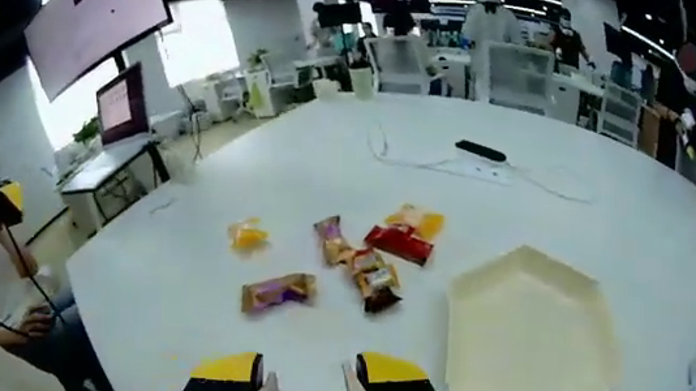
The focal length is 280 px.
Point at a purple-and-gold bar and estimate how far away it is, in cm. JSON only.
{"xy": [279, 291], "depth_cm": 28.3}
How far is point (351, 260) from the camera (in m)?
0.30
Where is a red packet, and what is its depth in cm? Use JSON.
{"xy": [398, 245], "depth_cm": 31.1}
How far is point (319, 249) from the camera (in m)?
0.35
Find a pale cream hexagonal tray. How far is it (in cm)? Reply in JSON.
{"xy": [533, 340], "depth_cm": 18.0}
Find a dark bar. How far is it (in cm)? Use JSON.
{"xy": [377, 279], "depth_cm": 26.3}
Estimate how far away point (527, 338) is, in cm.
18.5
